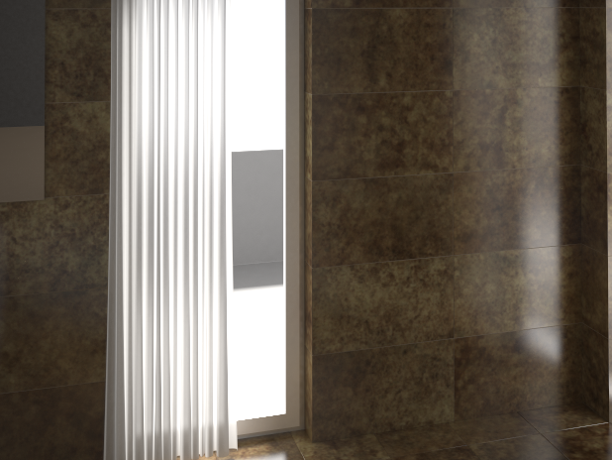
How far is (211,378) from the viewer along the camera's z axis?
366cm

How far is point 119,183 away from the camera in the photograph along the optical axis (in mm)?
3370

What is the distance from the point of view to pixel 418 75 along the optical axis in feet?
11.9

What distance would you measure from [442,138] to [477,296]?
718 mm

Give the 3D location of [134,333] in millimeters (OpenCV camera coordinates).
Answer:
(-656, 375, 3529)

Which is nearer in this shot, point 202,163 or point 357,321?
point 202,163

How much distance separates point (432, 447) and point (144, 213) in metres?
1.52

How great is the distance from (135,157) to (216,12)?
0.64 meters

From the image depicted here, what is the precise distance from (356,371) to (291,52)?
53.4 inches

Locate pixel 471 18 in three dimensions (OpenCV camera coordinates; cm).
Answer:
(73, -90, 363)

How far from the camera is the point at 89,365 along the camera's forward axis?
3562 millimetres

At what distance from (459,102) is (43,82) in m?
1.73

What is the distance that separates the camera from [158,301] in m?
3.52

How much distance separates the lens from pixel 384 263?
3.79m

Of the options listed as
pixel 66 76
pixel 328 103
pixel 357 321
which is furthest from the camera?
pixel 357 321

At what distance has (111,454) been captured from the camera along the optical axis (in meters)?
3.61

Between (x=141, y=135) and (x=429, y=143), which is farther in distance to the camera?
(x=429, y=143)

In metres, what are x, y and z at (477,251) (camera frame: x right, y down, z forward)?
(0.75, 0.09, 3.90)

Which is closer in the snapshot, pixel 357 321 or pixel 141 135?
pixel 141 135

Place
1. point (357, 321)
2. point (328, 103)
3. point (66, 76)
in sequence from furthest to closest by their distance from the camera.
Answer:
1. point (357, 321)
2. point (328, 103)
3. point (66, 76)

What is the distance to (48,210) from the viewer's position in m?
3.37

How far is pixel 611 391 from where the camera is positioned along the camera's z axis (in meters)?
3.99

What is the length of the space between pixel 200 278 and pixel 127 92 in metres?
0.79
